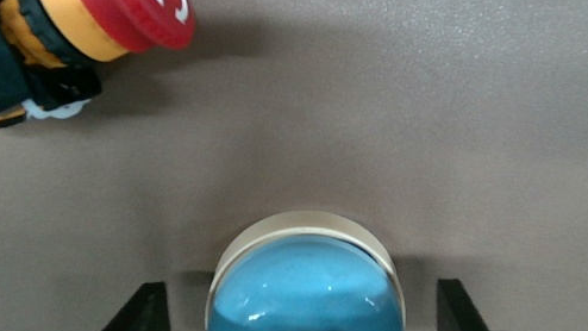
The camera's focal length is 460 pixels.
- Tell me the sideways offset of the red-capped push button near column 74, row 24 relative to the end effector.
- 0.05 m left
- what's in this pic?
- A wrist camera view of a grey-brown surface with a shiny blue, cream-rimmed round object between two black gripper fingers and a red-capped button in the top left corner.
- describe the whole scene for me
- A glossy blue round object with a cream rim sits at the bottom edge on a plain grey-brown surface, with a black gripper finger on each side. In the top left corner there's part of a red-capped button with yellow and black parts. The rest of the surface is empty.
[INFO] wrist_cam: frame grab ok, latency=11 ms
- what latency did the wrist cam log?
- 11 ms
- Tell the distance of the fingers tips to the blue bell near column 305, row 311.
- 0.05 m
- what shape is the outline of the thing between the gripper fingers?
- It has a round outline, cut off by the bottom of the frame.
